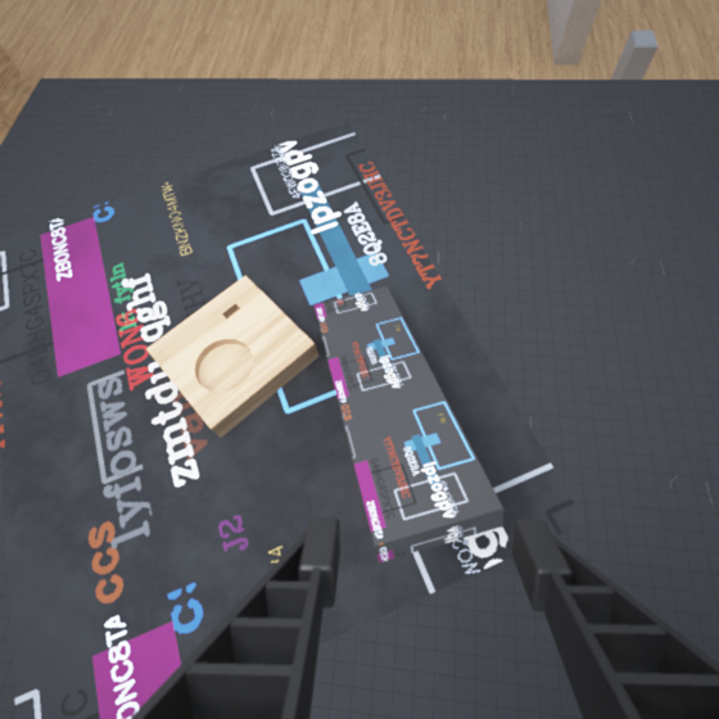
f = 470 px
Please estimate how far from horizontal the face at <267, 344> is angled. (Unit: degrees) 0
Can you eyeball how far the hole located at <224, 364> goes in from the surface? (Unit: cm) 0.9
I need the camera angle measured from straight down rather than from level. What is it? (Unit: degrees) 26
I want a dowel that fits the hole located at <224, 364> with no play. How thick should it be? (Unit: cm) 4.5
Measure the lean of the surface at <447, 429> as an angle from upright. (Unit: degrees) 64
